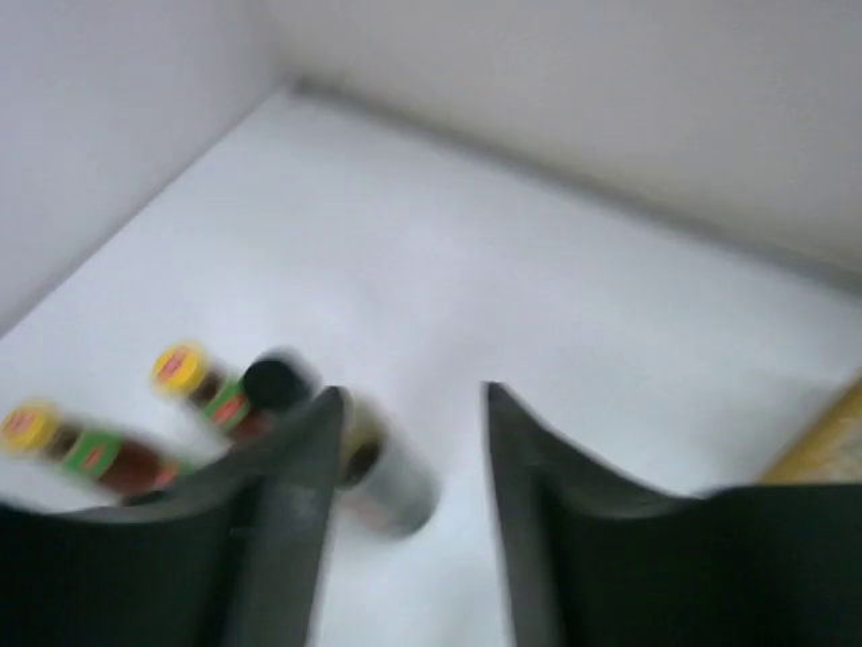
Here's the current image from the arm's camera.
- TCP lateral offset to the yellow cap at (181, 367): 15.1 centimeters left
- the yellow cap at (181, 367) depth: 32.9 centimeters
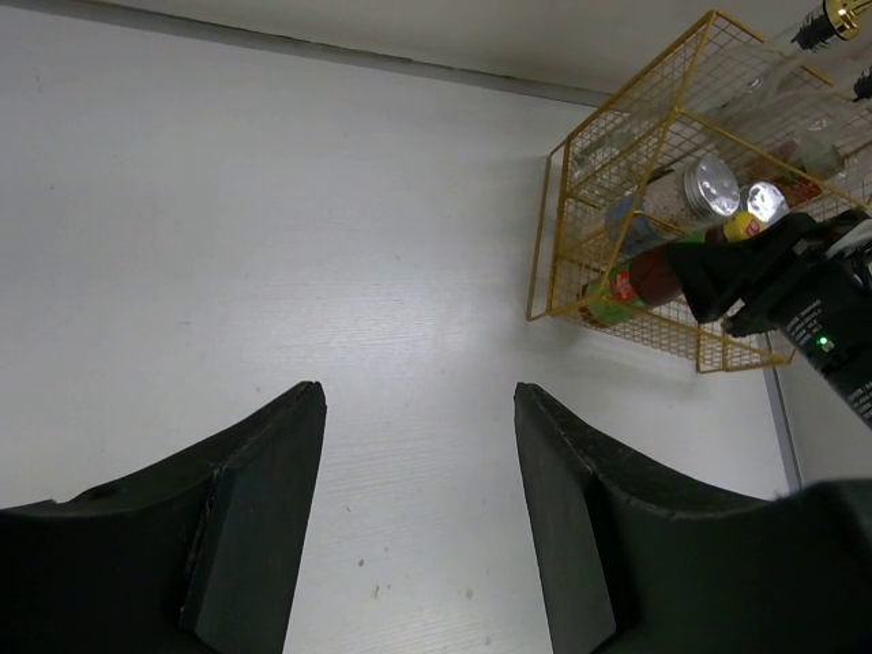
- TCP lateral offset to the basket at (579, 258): 15.2 centimeters right
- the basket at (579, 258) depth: 55.2 centimeters
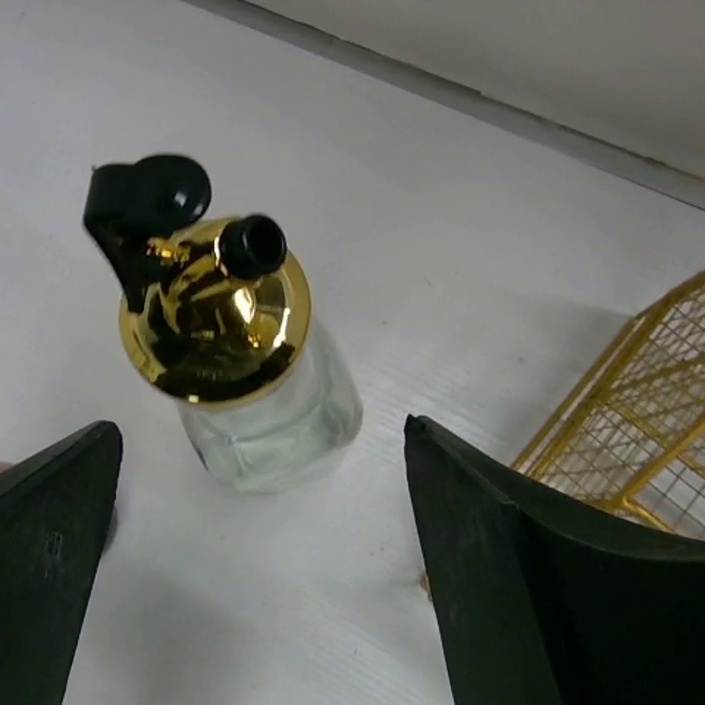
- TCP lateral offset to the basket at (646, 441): 21.4 centimeters right
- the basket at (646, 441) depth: 32.8 centimeters
